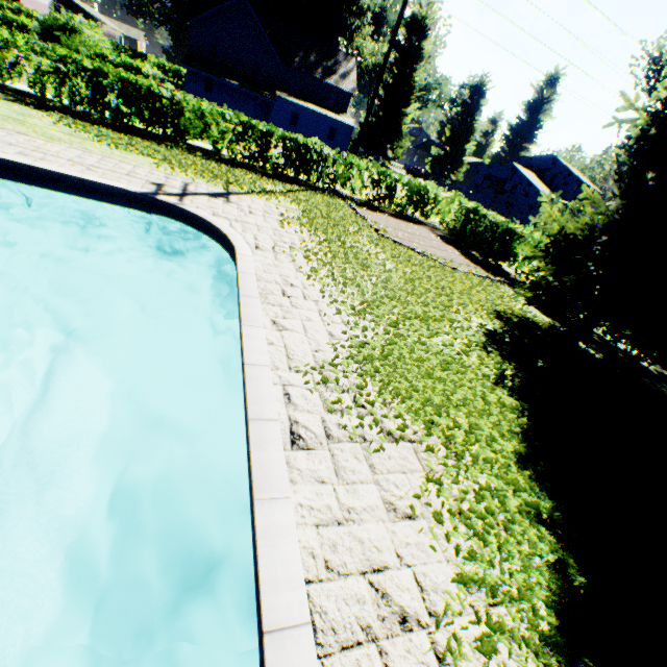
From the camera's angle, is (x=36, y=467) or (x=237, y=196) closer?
(x=36, y=467)

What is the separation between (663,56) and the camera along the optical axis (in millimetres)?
20391

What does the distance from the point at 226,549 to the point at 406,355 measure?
355 centimetres

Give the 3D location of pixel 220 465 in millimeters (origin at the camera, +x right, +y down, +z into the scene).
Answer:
(-1796, 2094, 5297)

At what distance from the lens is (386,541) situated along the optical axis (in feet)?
9.12

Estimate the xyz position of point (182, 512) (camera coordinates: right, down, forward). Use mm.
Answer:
(-2244, 2663, 4969)

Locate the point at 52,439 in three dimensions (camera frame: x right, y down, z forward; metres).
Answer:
(-4.46, 1.68, 5.30)

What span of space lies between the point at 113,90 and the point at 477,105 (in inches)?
2156

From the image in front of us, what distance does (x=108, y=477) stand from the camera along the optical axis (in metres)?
5.06

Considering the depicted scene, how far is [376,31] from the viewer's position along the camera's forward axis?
69.9m

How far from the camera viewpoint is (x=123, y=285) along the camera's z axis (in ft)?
28.6

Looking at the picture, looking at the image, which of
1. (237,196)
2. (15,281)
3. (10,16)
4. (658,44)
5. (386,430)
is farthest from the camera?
(10,16)

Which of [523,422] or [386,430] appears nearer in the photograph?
[386,430]

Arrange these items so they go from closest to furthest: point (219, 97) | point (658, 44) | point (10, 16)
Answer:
1. point (658, 44)
2. point (10, 16)
3. point (219, 97)

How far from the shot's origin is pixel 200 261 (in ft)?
26.7

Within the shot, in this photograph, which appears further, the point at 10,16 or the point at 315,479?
the point at 10,16

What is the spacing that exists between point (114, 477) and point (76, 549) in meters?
1.03

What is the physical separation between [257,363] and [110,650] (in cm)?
339

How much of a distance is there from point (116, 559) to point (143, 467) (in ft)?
4.47

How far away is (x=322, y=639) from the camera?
2117 mm

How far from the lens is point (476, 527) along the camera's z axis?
10.2 ft

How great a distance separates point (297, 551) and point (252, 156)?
1531 centimetres

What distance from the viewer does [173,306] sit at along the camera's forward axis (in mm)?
9086
